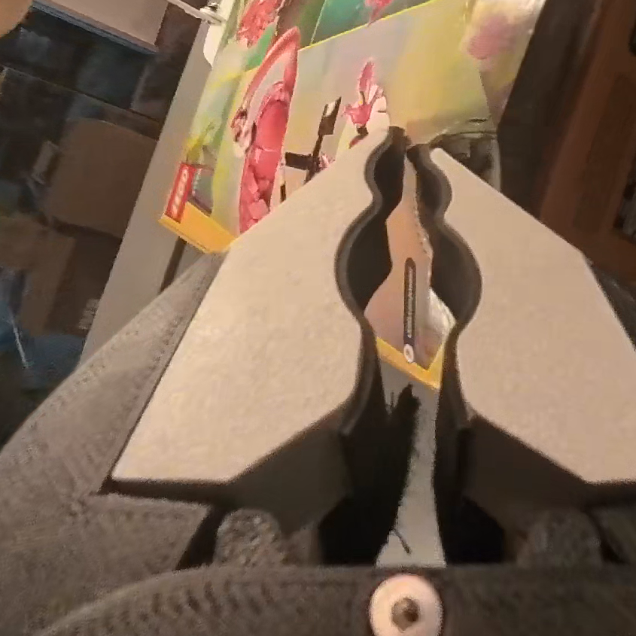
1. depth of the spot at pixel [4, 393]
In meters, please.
4.127 m.
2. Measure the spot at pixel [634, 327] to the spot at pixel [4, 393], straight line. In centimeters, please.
446.8 cm.
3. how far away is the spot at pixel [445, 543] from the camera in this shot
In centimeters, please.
21.1 cm.
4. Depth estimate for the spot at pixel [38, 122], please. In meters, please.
4.318 m.
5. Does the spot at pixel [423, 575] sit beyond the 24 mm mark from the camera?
Yes.
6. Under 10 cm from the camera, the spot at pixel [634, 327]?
Yes.
